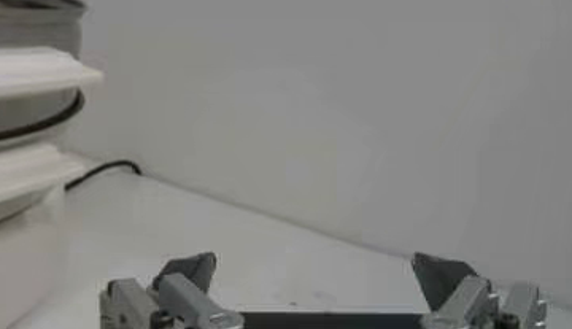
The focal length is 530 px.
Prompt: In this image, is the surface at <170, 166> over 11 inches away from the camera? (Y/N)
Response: Y

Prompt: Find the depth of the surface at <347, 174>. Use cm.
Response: 56.5 centimeters

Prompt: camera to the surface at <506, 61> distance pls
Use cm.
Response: 47.8 centimeters

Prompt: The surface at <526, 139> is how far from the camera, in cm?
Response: 48.9 centimeters

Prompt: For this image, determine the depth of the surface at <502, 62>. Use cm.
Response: 48.0 centimeters

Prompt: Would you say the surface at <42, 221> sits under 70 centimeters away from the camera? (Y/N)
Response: Y

